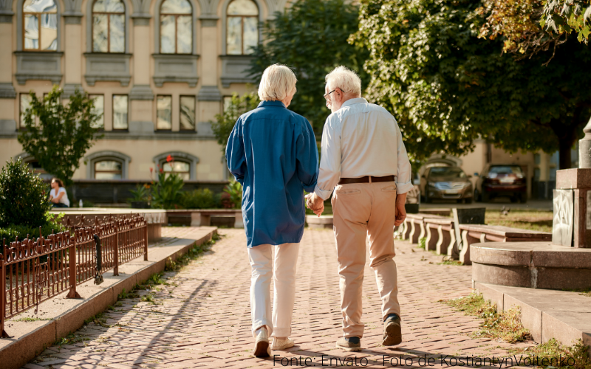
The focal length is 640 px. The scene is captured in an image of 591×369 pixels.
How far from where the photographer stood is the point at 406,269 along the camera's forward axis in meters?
9.15

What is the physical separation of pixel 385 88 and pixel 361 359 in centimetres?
1333

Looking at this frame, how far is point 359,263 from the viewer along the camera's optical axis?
15.1 feet

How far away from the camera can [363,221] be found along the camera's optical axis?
180 inches

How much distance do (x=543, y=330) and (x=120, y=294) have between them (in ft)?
13.6

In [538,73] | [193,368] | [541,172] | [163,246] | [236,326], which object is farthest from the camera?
[541,172]

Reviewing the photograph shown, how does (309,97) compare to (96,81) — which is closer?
(309,97)

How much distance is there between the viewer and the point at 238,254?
1131 centimetres

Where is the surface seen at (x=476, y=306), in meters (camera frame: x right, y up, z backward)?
(1.67, -1.13, -5.93)

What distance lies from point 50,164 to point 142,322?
17194 mm

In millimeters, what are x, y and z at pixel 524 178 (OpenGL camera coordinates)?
(11266, 272, -31406)

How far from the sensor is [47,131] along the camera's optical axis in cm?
2122

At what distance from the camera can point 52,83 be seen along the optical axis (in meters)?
29.9

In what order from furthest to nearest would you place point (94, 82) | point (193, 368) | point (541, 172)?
point (541, 172) → point (94, 82) → point (193, 368)

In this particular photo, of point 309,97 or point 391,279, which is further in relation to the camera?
point 309,97

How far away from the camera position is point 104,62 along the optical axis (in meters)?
30.2

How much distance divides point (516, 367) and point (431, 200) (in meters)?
28.3

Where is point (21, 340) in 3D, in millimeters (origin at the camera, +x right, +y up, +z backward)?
(-1770, -1008, -4125)

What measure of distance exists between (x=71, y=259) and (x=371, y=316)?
2.75 m

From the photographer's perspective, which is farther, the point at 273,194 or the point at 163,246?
the point at 163,246

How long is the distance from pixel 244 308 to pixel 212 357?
6.31 feet

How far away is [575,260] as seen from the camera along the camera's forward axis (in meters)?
5.70

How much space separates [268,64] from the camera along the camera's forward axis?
26625mm
